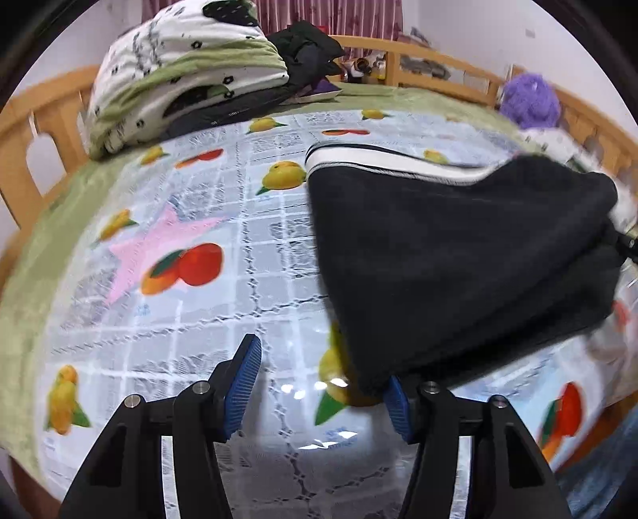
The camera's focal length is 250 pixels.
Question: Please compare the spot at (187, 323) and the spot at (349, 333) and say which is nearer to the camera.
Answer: The spot at (349, 333)

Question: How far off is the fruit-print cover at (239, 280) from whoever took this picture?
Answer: ~181 mm

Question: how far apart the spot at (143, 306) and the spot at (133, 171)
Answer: ~378 mm

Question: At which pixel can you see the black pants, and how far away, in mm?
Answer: (459, 260), 128 mm

